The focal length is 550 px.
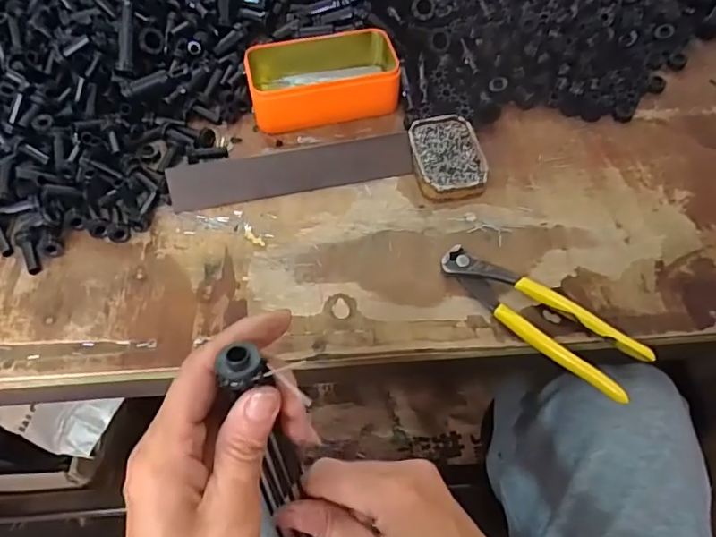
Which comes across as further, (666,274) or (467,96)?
(467,96)

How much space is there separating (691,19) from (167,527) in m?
0.682

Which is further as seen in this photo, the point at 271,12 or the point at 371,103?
the point at 271,12

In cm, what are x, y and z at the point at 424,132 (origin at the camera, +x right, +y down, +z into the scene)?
(6.2, -12.7, 51.0)

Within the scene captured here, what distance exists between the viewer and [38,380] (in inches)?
15.94

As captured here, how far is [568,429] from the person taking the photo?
1.497 feet

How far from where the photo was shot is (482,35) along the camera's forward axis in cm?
54.5

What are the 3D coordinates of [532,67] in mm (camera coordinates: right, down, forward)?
(170, -195, 532)

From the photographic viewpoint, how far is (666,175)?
49.6 centimetres

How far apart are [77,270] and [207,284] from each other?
10.8 centimetres

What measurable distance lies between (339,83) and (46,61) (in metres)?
0.277

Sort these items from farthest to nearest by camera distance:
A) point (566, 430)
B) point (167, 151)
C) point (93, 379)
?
point (167, 151)
point (566, 430)
point (93, 379)

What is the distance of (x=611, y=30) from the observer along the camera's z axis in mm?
557

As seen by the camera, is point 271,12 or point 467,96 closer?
point 467,96

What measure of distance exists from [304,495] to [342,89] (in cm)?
37.1

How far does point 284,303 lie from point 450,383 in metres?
0.741

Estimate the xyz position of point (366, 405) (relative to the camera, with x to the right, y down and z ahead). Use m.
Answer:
(0.017, 0.281, 1.121)

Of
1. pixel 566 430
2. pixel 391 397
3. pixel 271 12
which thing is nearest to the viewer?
pixel 566 430

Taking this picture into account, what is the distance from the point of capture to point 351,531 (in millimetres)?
292

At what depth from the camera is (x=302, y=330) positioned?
424 mm

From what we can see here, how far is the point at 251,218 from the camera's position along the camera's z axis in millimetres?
479

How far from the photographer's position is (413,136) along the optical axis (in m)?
0.506

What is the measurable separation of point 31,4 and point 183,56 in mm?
153
